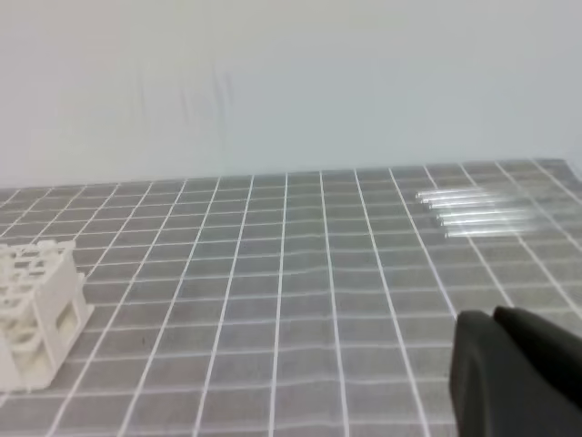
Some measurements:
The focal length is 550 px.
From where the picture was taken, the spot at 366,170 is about 75 centimetres away.
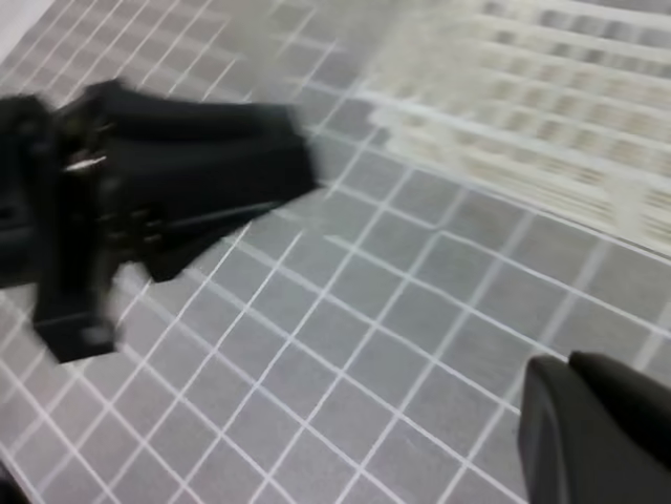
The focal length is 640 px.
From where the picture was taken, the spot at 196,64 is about 61 centimetres away.
